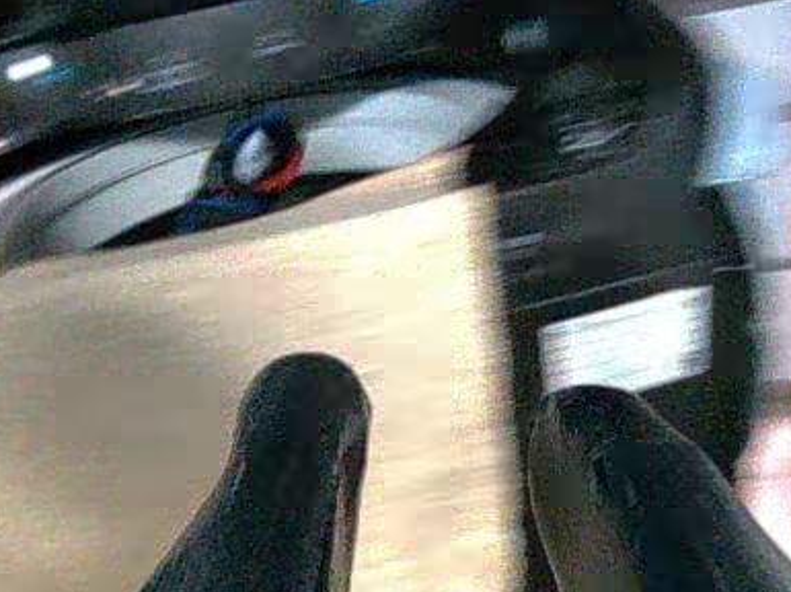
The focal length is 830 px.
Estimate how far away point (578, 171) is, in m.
0.306
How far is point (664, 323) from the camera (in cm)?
33.2
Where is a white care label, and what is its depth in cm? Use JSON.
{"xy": [642, 344], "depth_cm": 33.4}
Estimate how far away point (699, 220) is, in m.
0.316
